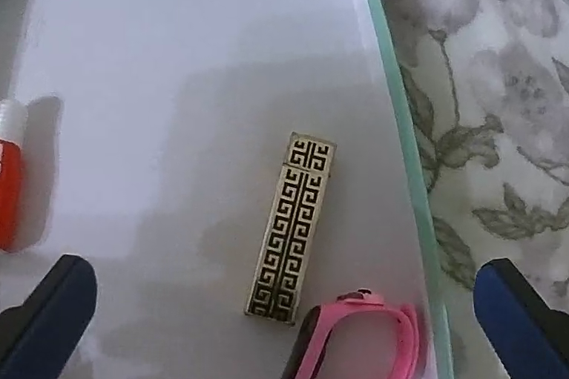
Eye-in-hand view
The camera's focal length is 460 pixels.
- Please tell me how long the gold patterned bar at (308, 160) is. Answer in inches. No need to be exact. Answer in JSON.
- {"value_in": 3}
- Would you say the gold patterned bar at (308, 160) is wider than 1.7 in? Answer in JSON.
- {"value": false}
